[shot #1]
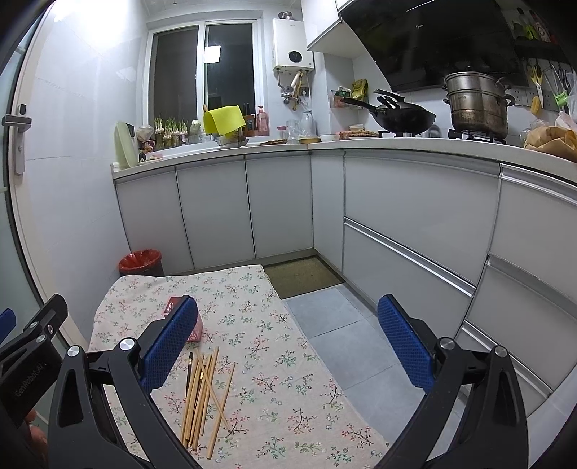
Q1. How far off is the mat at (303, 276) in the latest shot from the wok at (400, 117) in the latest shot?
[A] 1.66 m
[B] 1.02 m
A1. B

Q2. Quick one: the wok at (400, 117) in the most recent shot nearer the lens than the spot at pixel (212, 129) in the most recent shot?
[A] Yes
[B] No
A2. A

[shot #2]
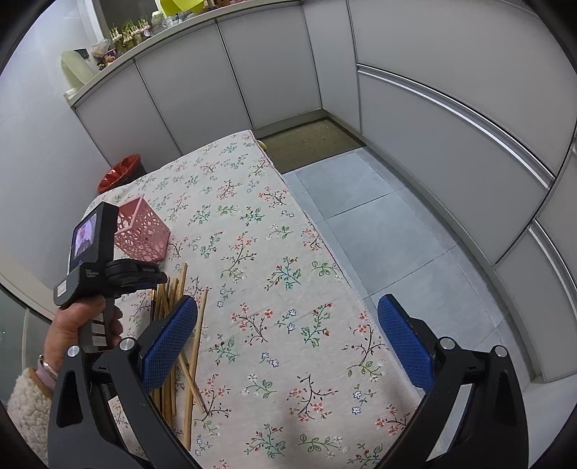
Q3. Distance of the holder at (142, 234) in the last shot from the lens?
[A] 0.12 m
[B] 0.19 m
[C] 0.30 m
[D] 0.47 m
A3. C

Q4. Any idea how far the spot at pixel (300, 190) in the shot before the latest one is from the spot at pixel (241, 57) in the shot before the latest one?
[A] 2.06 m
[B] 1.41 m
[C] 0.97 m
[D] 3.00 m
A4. B

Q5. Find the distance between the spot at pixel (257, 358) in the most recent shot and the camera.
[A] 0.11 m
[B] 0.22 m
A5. B

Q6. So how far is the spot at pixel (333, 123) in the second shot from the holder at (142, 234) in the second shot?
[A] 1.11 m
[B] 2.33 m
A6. A

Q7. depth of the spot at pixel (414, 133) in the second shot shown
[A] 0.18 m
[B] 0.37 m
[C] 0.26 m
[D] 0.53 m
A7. D

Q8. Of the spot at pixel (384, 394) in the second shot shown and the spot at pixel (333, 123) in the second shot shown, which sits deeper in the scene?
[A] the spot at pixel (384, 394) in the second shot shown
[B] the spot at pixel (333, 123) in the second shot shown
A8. B

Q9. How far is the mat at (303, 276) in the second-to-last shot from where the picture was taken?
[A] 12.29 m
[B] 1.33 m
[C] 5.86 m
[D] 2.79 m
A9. B

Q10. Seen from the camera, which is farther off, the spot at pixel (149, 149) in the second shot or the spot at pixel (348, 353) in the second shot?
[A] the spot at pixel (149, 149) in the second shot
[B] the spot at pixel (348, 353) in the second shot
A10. A

